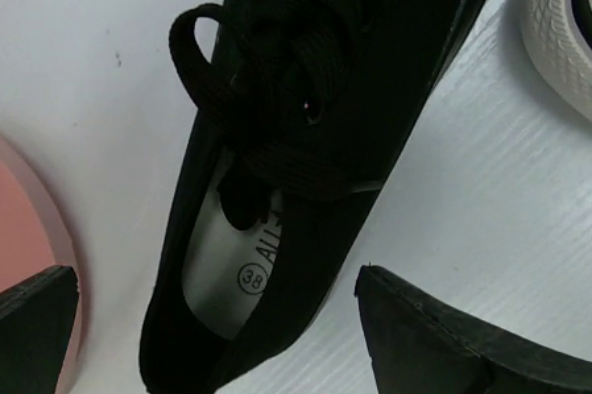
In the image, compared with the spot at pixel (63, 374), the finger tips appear higher.
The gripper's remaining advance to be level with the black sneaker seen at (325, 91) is 25 millimetres.
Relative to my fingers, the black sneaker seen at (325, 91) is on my right.
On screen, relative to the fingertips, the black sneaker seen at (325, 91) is higher.
